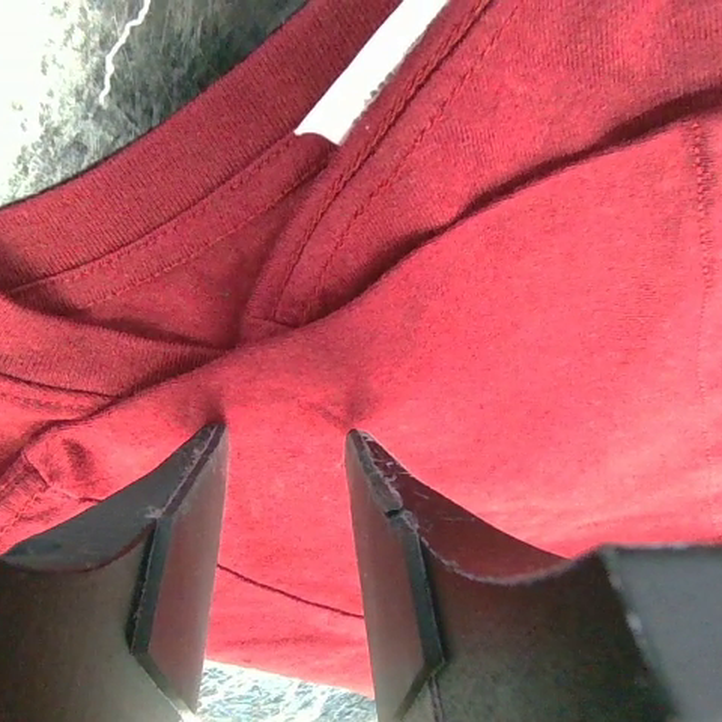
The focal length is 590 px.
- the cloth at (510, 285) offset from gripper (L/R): right: 2.1 inches
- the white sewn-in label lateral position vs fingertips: right: 0.7 inches
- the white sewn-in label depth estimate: 4.2 inches
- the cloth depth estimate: 5.5 inches
